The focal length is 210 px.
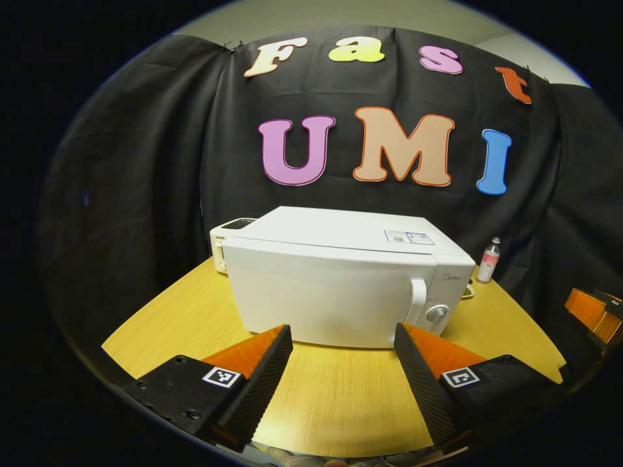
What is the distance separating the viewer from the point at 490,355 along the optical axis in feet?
0.787

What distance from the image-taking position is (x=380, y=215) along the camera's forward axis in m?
0.468

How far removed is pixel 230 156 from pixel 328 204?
488 millimetres

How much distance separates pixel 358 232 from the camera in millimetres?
349

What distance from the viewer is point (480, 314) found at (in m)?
0.377

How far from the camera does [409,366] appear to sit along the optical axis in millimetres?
90

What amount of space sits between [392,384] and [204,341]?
15.08 inches

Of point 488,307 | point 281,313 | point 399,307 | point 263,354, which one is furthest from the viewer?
point 488,307

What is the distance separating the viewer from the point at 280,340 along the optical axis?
0.119 meters

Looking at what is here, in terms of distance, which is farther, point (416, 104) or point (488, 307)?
point (416, 104)

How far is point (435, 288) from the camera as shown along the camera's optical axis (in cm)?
25.4

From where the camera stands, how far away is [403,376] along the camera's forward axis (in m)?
0.258

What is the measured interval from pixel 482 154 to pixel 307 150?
627 millimetres

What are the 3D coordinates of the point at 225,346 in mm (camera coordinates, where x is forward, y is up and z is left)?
(345, -259, 190)

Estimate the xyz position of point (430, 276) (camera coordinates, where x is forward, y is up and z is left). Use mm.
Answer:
(250, -69, -165)

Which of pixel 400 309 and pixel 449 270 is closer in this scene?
pixel 449 270

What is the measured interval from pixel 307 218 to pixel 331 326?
0.243 m

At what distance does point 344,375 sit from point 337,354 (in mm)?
55

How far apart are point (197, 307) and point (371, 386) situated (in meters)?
0.455

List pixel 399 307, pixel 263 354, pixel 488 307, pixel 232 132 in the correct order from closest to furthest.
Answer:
pixel 263 354 → pixel 399 307 → pixel 488 307 → pixel 232 132

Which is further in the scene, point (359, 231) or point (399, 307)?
point (359, 231)

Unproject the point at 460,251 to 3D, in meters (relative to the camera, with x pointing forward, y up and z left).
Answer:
(0.264, -0.032, -0.232)

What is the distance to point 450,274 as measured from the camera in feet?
0.792
